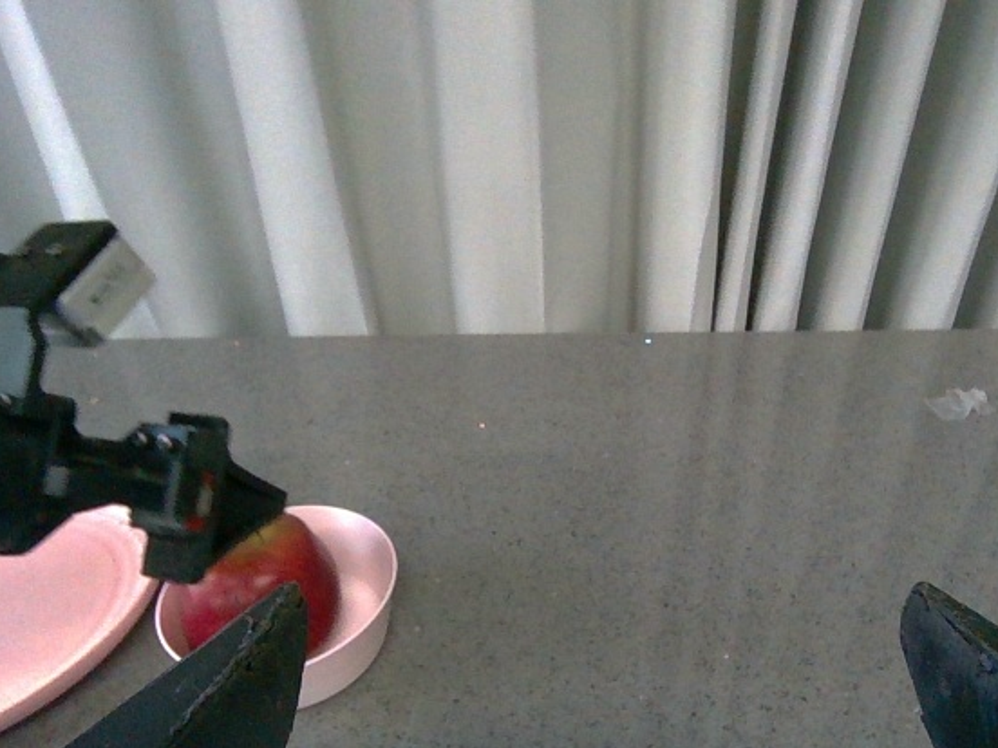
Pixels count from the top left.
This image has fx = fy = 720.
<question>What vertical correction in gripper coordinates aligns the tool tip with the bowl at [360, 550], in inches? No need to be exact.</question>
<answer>Shift 8in down.</answer>
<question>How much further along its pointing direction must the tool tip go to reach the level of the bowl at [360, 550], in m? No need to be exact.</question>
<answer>I'd say 0.25m.</answer>
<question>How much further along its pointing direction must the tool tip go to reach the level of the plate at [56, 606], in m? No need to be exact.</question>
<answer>I'd say 0.24m.</answer>
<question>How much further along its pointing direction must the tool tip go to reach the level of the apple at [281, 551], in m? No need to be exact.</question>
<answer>I'd say 0.20m.</answer>
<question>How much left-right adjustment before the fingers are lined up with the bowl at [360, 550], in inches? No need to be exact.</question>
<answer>Best guess: 5in to the left.</answer>
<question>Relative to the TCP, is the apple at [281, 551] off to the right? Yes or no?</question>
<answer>no</answer>
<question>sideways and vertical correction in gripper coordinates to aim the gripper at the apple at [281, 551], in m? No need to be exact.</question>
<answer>Shift 0.14m to the left and 0.16m down.</answer>
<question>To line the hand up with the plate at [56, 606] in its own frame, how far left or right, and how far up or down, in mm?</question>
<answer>Shift 294mm to the left and 222mm down.</answer>
